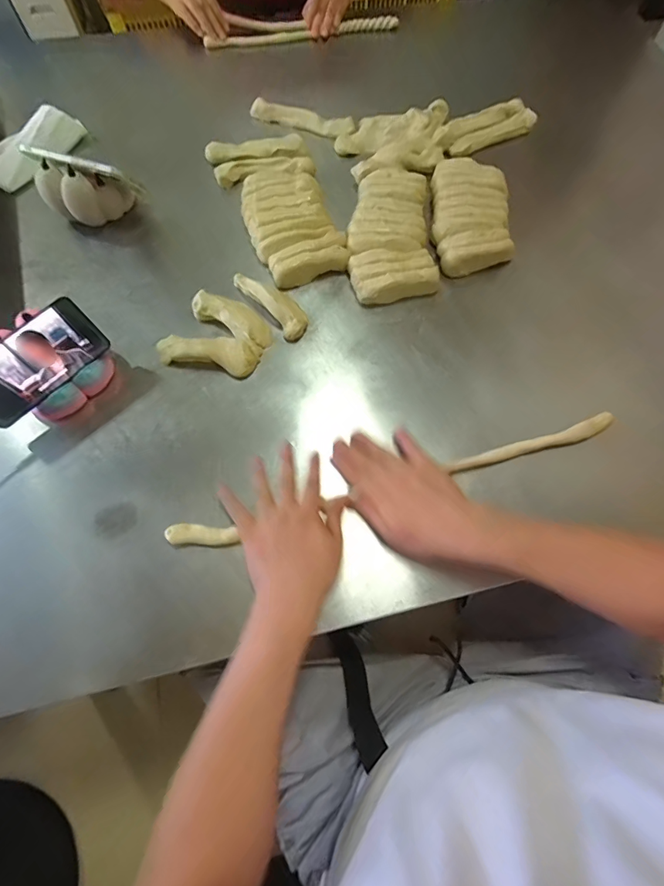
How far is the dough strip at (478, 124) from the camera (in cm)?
76.2
